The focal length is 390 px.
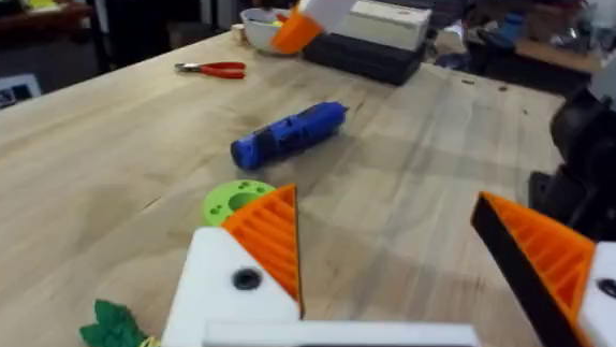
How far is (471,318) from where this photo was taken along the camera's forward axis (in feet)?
1.153

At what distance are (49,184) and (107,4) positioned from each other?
249.0cm

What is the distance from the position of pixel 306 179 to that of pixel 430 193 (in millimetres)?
158

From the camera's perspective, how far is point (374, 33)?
80.5 cm

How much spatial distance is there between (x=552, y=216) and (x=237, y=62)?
1.918 feet

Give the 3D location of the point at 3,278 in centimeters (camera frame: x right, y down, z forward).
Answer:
(-25.8, 8.9, 32.1)

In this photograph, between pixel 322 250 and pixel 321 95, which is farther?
pixel 321 95

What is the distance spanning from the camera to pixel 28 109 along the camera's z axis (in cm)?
56.0

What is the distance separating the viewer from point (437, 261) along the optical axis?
40.4 centimetres

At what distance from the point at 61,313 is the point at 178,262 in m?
0.099

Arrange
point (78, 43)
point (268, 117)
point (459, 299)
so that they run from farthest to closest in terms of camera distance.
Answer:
point (78, 43) → point (268, 117) → point (459, 299)

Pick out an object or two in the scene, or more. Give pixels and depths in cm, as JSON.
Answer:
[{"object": "blue screwdriver", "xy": [293, 134], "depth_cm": 51.8}, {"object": "vegetable", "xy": [116, 334], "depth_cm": 27.6}]

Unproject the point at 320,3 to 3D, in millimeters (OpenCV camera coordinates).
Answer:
(10, -145, 338)

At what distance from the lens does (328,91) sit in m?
0.734

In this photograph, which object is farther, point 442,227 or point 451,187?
point 451,187

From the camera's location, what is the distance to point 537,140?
0.661 m

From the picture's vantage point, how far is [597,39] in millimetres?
1655

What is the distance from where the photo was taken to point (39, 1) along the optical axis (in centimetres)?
137.0
